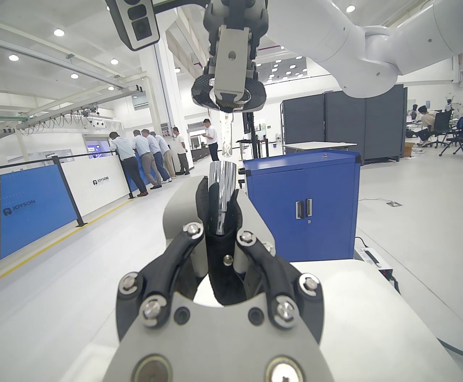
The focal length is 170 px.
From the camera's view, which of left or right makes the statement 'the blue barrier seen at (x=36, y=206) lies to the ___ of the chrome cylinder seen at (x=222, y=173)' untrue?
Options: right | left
right

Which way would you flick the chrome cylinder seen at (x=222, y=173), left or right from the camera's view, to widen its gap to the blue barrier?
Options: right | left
right

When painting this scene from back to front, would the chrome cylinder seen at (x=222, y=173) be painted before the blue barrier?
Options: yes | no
no

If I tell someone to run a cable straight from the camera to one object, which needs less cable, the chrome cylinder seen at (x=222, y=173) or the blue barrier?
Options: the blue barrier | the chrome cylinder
the chrome cylinder

